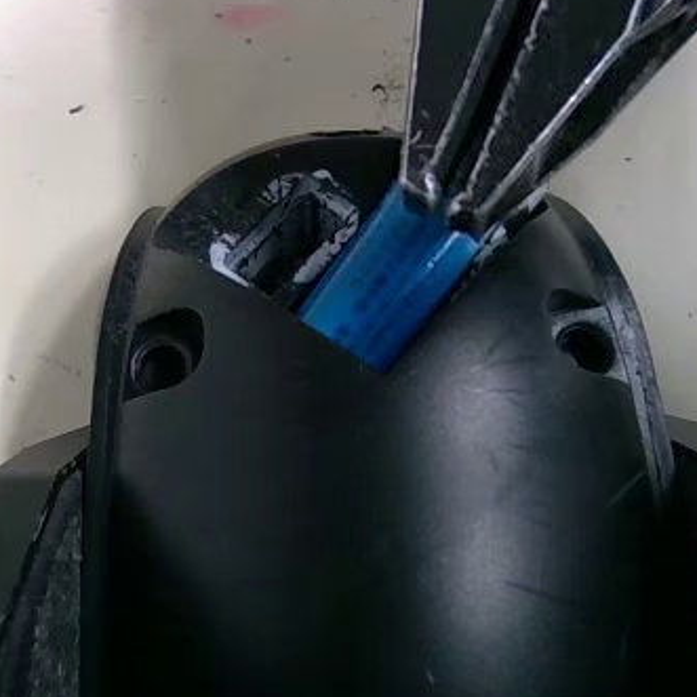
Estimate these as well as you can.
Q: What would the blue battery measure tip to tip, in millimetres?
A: 15
